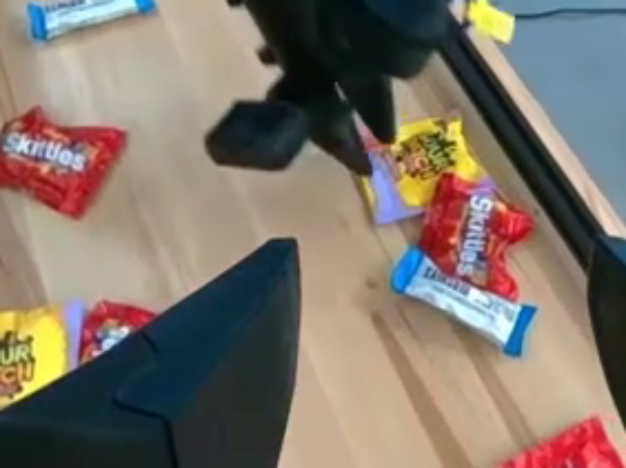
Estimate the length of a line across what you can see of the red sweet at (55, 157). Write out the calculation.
Physical size ≈ 7.5 cm
Endpoints: (1, 137), (102, 176)
Size in the image = √((102 − 1)² + (176 − 137)²) = 108 px
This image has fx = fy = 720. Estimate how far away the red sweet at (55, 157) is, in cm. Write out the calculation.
Distance = focal length × physical size ÷ size in the image = 720 × 7.5 ÷ 108 = 50.0 cm
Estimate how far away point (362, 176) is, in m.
0.504
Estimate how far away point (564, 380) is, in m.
0.437
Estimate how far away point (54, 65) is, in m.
0.544
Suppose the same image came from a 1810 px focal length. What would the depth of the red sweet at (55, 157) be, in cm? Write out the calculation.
Distance = focal length × physical size ÷ size in the image = 1810 × 7.5 ÷ 108 = 125.7 cm
